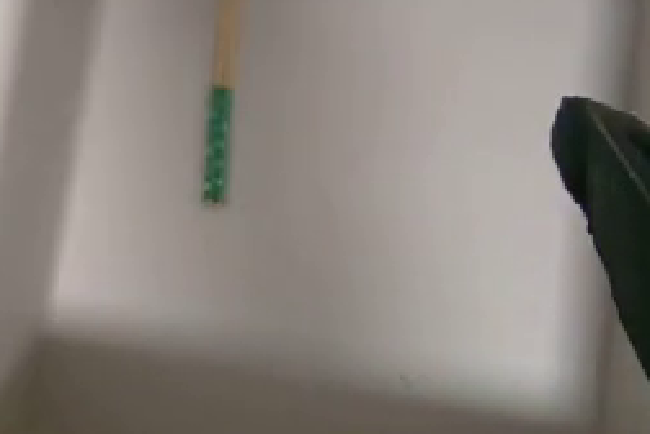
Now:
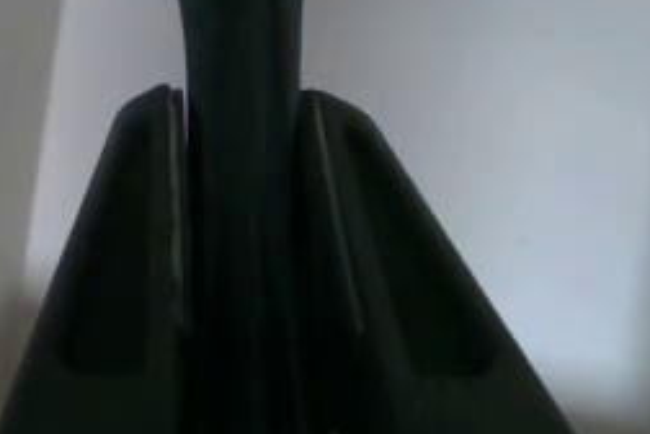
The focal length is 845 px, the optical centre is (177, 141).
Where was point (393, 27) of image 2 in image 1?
[361, 102]
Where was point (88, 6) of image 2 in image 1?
[109, 83]
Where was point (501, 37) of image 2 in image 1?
[447, 110]
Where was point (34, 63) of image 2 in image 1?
[66, 127]
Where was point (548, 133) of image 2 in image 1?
[487, 185]
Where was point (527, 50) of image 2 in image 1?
[468, 120]
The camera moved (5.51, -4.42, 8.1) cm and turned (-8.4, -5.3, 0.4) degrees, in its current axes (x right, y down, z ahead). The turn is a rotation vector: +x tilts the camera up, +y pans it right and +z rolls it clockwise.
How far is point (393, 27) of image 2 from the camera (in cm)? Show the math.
Match in image 1: (361, 102)
Lens distortion: small
Corrected for the turn = (361, 102) rotated by (8.4, 5.3, -0.4) degrees = (448, -28)
Shift in x = 448 - 393 = 55 px
Pixels from centre = 448 - 177 = 271 px
Depth = (focal length * move right - pixels from centre * move ahead) / shift = (845 * 5.51 - 271 * 8.1) / 55 = (4655.95 - 2195.1) / 55 = 2460.85 / 55 = 44.7 cm
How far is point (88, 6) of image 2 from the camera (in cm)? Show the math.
Match in image 1: (109, 83)
Lens distortion: small
Corrected for the turn = (109, 83) rotated by (8.4, 5.3, -0.4) degrees = (186, -43)
Shift in x = 186 - 88 = 98 px
Pixels from centre = 186 - 177 = 9 px
Depth = (focal length * move right - pixels from centre * move ahead) / shift = (845 * 5.51 - 9 * 8.1) / 98 = (4655.95 - 72.9) / 98 = 4583.05 / 98 = 46.8 cm
